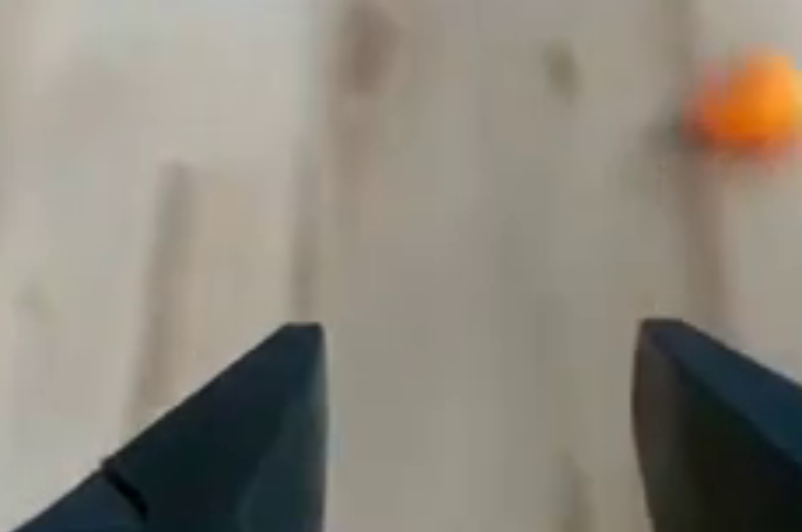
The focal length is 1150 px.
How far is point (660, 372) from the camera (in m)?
0.098
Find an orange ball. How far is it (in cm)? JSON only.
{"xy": [758, 110], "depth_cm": 35.4}
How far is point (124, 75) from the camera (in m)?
0.374
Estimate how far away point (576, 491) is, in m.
0.322
